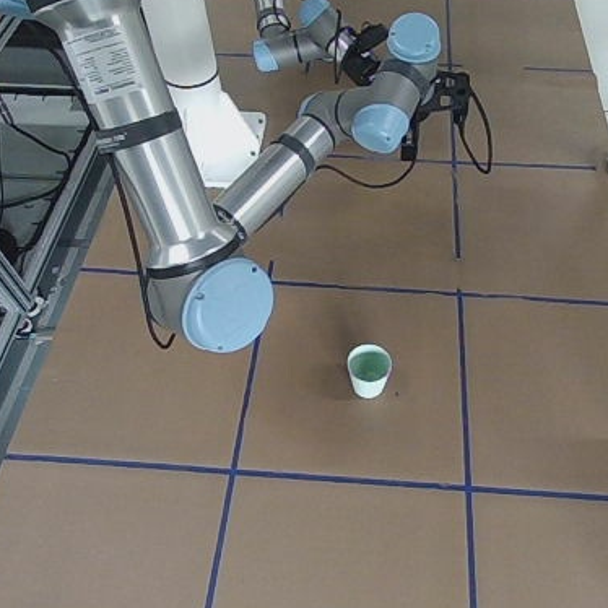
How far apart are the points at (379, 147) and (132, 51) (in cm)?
39.1
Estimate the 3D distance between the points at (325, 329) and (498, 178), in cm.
59.4
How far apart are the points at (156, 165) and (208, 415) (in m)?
0.561
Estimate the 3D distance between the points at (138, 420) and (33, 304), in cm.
134.2
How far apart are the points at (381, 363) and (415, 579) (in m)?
0.358
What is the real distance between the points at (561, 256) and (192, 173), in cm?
89.4
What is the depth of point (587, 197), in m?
1.399
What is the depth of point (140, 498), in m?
0.997
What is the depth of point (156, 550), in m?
0.951
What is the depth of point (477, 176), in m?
1.435
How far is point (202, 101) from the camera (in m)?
1.307
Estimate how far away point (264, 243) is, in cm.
131.0
